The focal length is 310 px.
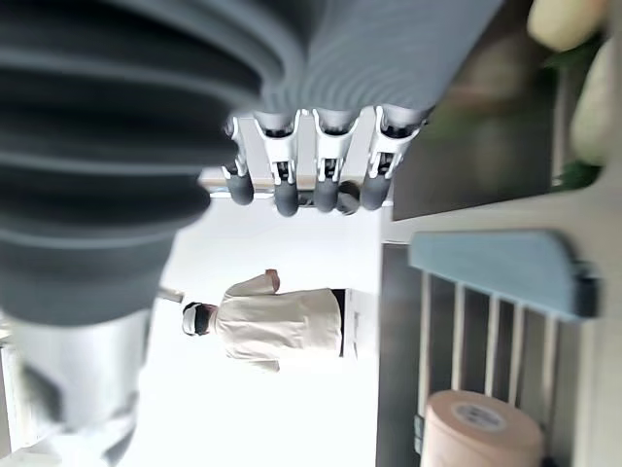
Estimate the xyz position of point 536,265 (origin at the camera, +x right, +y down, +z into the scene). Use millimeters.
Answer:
(86, 6, 110)

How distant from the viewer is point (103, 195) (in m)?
0.061

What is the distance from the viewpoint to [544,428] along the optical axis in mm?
217

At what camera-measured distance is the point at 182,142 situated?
6.4 centimetres

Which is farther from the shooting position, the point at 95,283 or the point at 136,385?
the point at 136,385

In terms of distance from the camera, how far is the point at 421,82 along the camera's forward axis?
82 mm

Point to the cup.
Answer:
[481,426]

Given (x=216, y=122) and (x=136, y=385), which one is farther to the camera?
(x=136, y=385)

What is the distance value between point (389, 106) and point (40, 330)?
0.115 meters

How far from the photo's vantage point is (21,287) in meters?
0.068

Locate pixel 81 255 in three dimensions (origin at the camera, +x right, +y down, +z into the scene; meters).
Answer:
(-0.047, 0.002, 0.067)

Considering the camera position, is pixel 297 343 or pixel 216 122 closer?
pixel 216 122

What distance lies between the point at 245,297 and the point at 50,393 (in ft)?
4.167

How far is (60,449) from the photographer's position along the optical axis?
10.0cm

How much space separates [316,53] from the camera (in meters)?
0.070

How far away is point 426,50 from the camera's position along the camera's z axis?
7.2 centimetres

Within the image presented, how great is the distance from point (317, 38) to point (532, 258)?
0.352 feet

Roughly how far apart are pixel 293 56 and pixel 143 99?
33 millimetres
